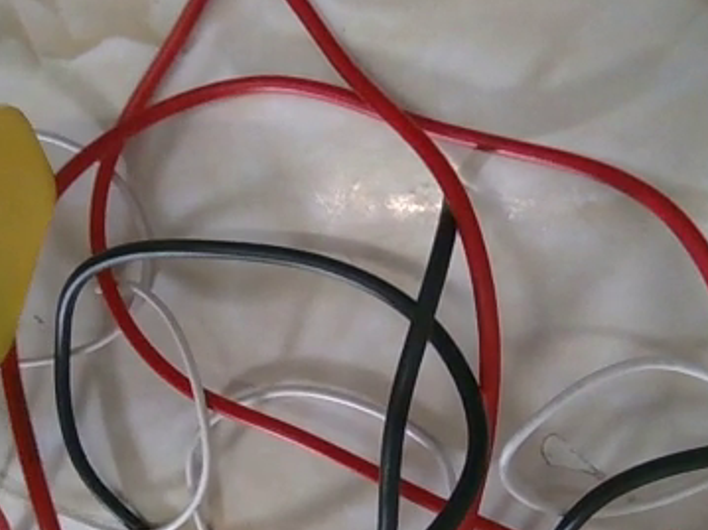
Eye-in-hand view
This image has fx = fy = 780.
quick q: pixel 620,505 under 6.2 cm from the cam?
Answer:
No.
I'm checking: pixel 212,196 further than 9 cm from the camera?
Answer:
Yes.
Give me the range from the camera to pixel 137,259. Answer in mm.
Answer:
152 mm.
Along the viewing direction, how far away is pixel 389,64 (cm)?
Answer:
14.2 cm.
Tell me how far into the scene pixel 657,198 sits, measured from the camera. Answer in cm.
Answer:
13.0 cm.
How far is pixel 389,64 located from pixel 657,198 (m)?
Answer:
0.052 m.
